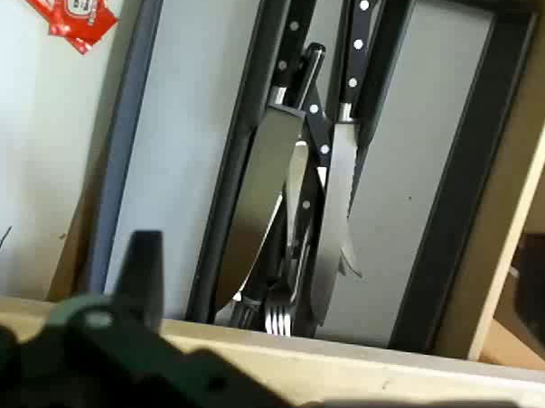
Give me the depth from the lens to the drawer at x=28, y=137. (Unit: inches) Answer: 22.0 inches
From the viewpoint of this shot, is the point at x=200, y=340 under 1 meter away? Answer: Yes
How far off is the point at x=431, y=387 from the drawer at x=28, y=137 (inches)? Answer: 15.2 inches
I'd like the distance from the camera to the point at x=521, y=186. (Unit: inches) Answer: 23.9 inches
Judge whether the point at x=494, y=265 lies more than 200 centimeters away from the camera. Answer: No
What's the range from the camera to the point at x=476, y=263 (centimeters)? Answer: 64.3 centimeters
